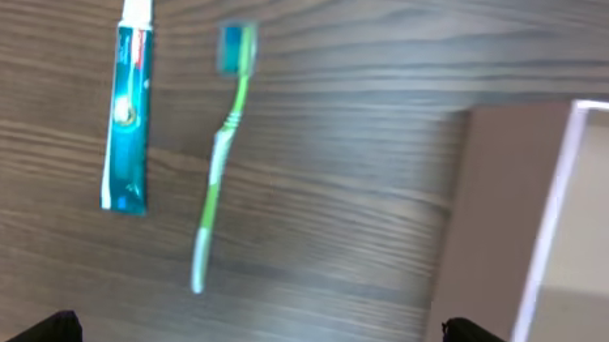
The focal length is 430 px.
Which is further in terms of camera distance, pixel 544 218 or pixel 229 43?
pixel 229 43

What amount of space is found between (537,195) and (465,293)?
0.083 m

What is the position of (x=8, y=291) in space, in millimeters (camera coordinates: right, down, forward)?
(-223, 91, 296)

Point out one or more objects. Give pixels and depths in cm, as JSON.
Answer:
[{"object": "toothbrush", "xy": [218, 169], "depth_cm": 29.2}, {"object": "tube", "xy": [128, 110], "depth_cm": 26.8}]

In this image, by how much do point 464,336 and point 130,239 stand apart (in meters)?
0.262

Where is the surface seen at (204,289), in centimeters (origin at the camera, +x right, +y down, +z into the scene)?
(-7.3, 8.7, 30.3)

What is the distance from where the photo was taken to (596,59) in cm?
29.5

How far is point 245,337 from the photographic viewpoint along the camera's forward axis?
0.308m

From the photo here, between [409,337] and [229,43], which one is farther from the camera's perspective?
[409,337]

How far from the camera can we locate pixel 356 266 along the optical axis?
0.305 metres

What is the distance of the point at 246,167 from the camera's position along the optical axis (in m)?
0.293

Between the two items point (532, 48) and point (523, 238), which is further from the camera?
point (532, 48)

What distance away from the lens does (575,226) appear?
308 mm

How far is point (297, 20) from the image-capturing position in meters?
0.283

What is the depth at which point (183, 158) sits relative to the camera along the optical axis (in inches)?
11.44

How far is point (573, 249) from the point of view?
310mm

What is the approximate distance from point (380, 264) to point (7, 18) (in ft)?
1.018

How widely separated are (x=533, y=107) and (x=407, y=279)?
14.3cm
